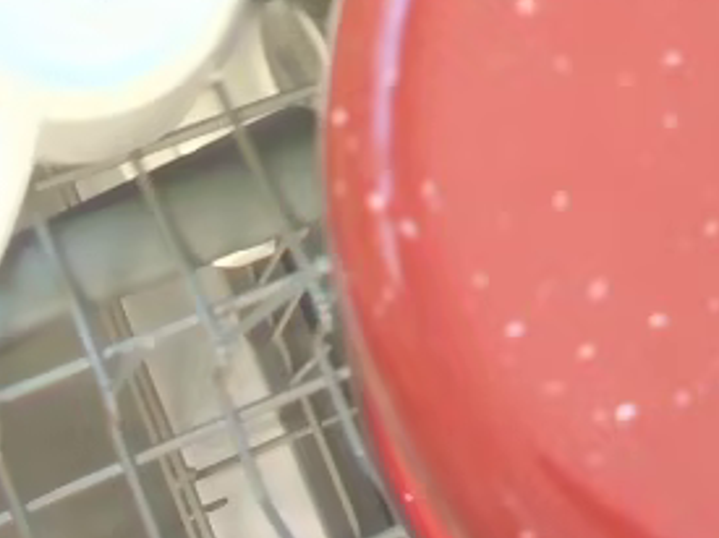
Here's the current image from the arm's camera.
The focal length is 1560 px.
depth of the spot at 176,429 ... 768 mm
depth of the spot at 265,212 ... 479 mm
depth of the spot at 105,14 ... 396 mm
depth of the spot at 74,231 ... 467 mm
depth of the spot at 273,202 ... 476 mm
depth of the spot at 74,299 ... 457 mm
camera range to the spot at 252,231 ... 477 mm
